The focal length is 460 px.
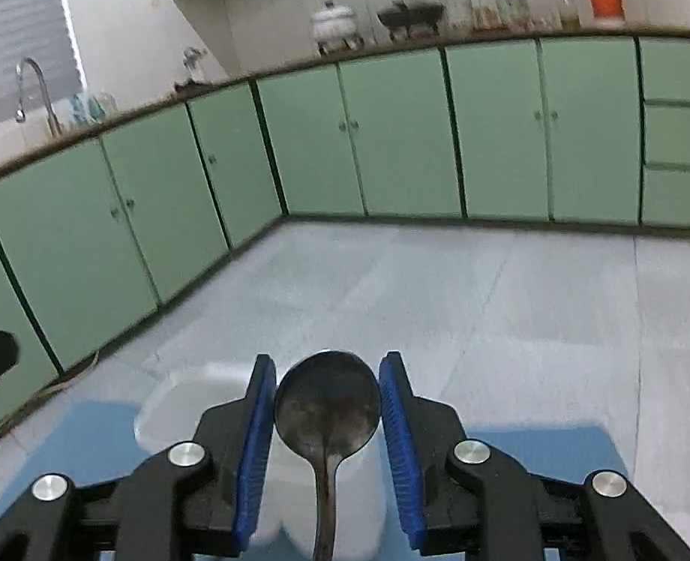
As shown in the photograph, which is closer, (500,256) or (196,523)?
(196,523)

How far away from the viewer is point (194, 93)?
5.718ft

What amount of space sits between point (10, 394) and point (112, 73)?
5.143 ft

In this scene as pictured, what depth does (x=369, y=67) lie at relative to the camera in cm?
171.9

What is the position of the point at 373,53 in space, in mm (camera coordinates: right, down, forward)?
(119, -902, 1681)

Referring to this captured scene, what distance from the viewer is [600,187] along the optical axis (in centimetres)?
151.1

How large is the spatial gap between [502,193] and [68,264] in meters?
1.632

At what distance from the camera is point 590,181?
1.523 meters

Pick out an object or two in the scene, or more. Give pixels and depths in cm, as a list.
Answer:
- blue mat (536, 458): 33.2 cm
- dark metal spoon (325, 414): 11.4 cm
- white plastic container (178, 414): 29.9 cm

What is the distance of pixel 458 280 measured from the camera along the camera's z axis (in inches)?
61.33

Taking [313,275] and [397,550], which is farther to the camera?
[313,275]

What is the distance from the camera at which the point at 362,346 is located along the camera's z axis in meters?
1.348

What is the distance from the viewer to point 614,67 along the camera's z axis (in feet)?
4.121

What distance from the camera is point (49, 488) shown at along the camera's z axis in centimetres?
6.5

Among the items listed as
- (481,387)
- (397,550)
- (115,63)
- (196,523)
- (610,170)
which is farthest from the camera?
(115,63)

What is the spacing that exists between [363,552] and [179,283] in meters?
1.641

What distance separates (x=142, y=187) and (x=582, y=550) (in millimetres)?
1743

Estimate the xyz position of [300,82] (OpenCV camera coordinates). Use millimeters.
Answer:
(-195, -878, 1906)
